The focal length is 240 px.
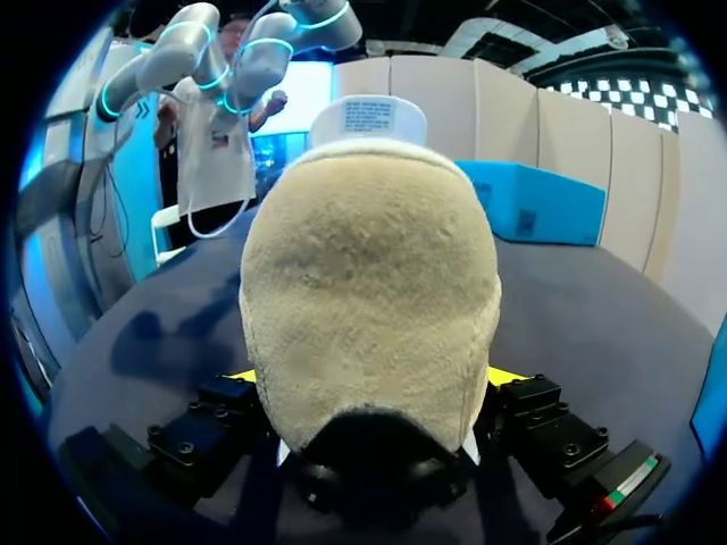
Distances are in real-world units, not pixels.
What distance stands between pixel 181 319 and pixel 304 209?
235mm

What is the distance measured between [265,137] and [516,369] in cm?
212.4

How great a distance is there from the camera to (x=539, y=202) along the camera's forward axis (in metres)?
0.346

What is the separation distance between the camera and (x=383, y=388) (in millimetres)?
49

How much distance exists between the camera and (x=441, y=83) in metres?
1.361

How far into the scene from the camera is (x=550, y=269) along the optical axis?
10.98 inches

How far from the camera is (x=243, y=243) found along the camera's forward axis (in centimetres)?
38.4

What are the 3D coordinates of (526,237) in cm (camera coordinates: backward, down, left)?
(-37.7, -7.7, -27.0)

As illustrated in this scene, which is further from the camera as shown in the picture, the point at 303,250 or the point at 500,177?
the point at 500,177

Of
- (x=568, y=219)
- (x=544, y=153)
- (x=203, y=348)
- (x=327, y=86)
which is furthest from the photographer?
(x=544, y=153)

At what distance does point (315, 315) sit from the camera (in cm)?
5.1

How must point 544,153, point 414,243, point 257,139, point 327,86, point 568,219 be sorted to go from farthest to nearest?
point 544,153
point 257,139
point 327,86
point 568,219
point 414,243

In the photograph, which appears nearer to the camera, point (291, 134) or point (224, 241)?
point (224, 241)

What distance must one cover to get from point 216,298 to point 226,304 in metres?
0.027

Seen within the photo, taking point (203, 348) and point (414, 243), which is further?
point (203, 348)

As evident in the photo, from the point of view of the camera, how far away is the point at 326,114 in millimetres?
117

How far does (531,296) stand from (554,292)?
0.044 metres

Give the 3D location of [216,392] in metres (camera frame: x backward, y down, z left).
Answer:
(-0.061, 0.039, 0.056)

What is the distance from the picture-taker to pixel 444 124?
1522 mm

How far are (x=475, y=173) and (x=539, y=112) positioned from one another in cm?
214.0

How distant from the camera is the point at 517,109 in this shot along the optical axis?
1.439 meters

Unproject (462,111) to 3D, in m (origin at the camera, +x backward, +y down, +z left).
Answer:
(-1.439, -1.298, -0.645)

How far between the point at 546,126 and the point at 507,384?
8.418 ft
